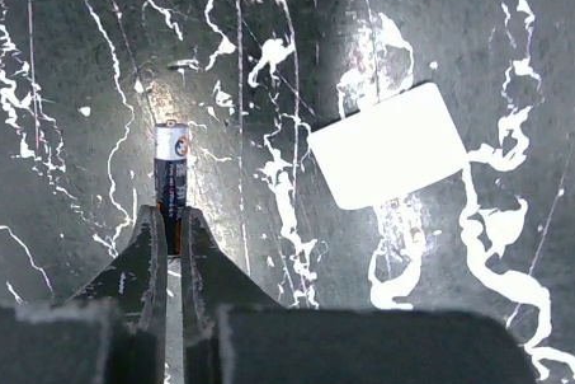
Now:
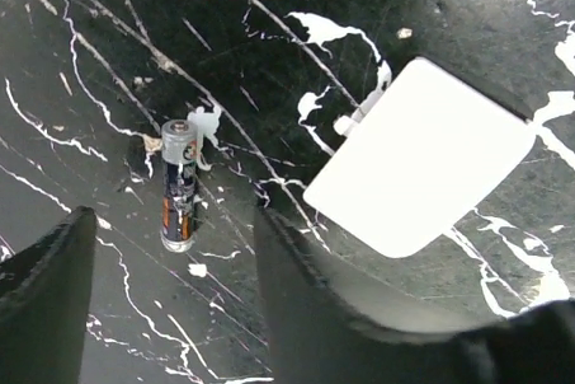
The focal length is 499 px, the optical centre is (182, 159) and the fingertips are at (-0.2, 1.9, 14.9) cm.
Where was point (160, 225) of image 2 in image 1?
[187, 109]
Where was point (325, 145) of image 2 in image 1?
[342, 110]
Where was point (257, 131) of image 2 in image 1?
[306, 77]
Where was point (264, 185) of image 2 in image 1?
[284, 117]
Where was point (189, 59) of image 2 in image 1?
[297, 3]
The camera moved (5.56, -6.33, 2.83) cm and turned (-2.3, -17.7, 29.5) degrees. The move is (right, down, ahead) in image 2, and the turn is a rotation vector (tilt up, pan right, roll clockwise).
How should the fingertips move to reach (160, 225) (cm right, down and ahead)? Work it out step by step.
Match in image 1: (187, 109)
Lens distortion: small
Without the rotation = (187, 109) rotated by (2.3, 17.7, -29.5) degrees = (307, 51)
Parallax in y = 51 - 225 = -174 px
Pixels from centre = 51 - 159 = -108 px
Depth = (focal length * move down - pixels from centre * move ahead) / parallax = (499 * (-6.33) - (-108) * 2.83) / (-174) = (-3158.67 - (-305.64)) / (-174) = -2853.03 / (-174) = 16.4 cm
Right of the camera = (x - centre x) * depth / focal length = (160 - 182) * 16.4 / 499 = -0.7 cm
Down from the camera = (y - centre y) * depth / focal length = (225 - 159) * 16.4 / 499 = 2.2 cm
Offset = (right, down, depth) - fingertips = (-0.7, 2.2, 16.4) - (-0.2, 1.9, 14.9) = (-0.5, 0.3, 1.5) cm
Would closing now pinch that exact spot? maybe
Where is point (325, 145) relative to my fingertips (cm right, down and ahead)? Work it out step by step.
Match in image 1: (342, 110)
Lens distortion: small
Without the rotation = (342, 110) rotated by (2.3, 17.7, -29.5) degrees = (470, -46)
Parallax in y = -46 - 145 = -191 px
Pixels from centre = -46 - 159 = -205 px
Depth = (focal length * move down - pixels from centre * move ahead) / parallax = (499 * (-6.33) - (-205) * 2.83) / (-191) = (-3158.67 - (-580.15)) / (-191) = -2578.52 / (-191) = 13.5 cm
Right of the camera = (x - centre x) * depth / focal length = (325 - 182) * 13.5 / 499 = 3.9 cm
Down from the camera = (y - centre y) * depth / focal length = (145 - 159) * 13.5 / 499 = -0.4 cm
Offset = (right, down, depth) - fingertips = (3.9, -0.4, 13.5) - (-0.2, 1.9, 14.9) = (4.1, -2.3, -1.4) cm
Would closing now pinch that exact spot? no
